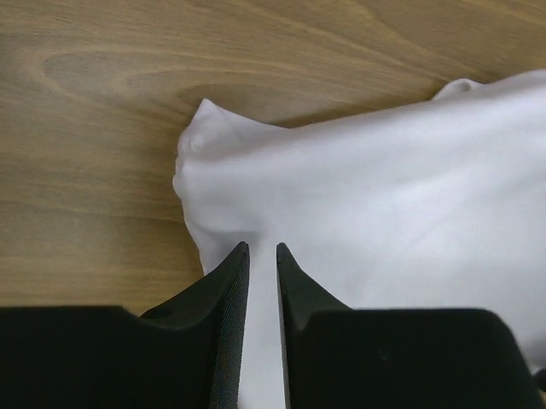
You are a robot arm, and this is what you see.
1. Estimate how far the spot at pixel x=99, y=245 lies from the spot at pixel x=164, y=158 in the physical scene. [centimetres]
5.6
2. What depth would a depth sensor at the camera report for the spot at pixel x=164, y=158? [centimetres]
16.8
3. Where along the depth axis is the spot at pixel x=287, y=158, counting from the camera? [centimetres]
15.7
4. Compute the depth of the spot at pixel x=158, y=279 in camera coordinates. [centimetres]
18.3
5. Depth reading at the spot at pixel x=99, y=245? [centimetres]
17.0
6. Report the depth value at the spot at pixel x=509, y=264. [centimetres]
21.8
